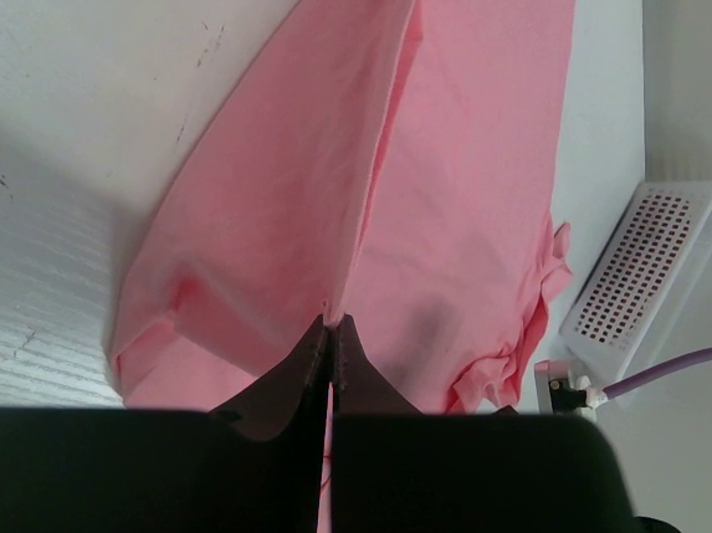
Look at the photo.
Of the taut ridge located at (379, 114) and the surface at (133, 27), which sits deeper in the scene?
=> The taut ridge located at (379, 114) is the farther one.
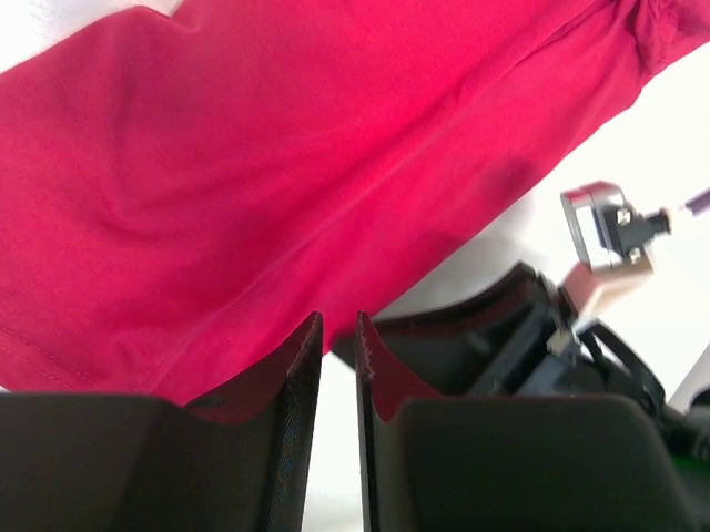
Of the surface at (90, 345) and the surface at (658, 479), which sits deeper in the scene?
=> The surface at (90, 345) is the farther one.
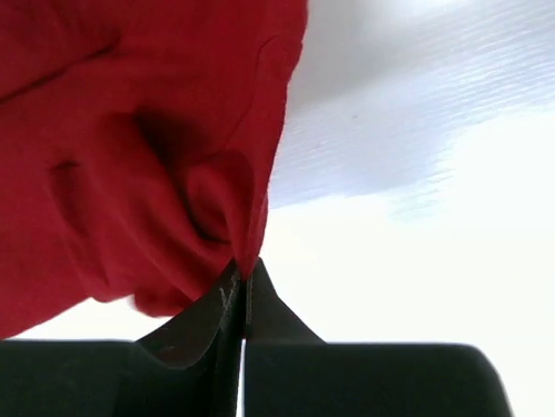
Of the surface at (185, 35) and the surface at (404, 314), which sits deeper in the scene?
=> The surface at (404, 314) is the farther one.
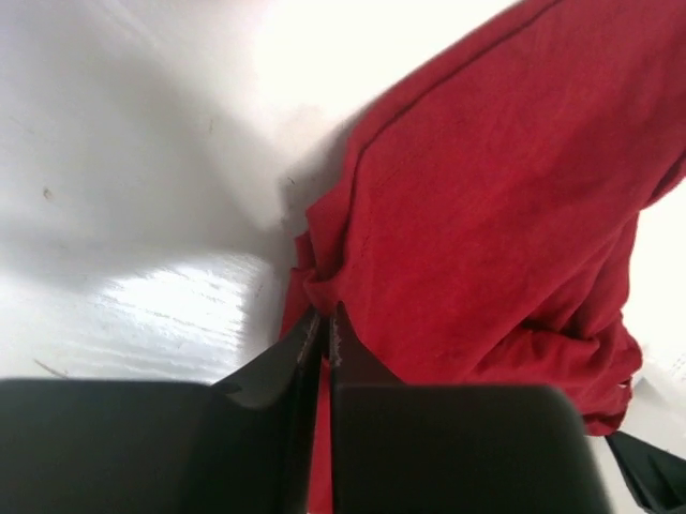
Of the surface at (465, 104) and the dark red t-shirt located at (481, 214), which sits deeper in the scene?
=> The dark red t-shirt located at (481, 214) is the farther one.
